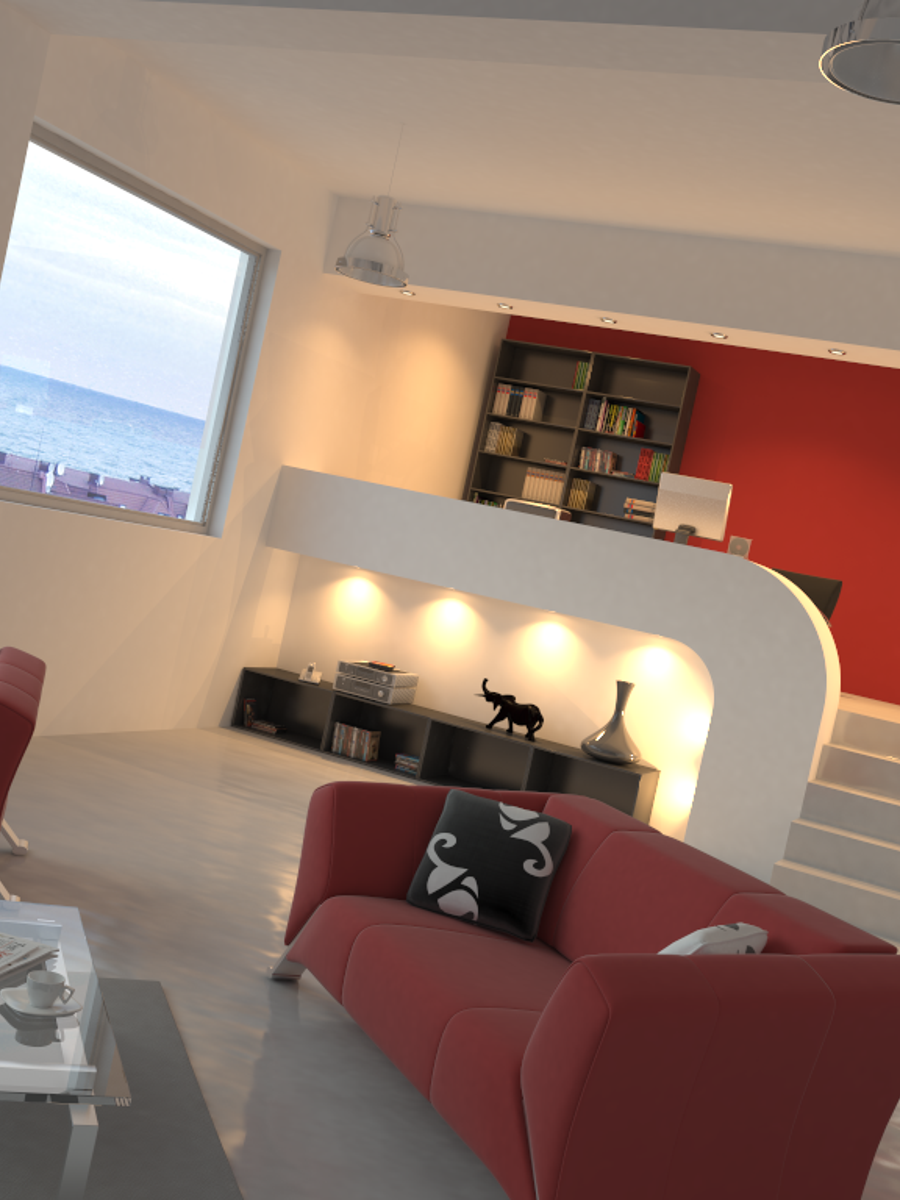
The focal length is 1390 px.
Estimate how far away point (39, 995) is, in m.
2.917
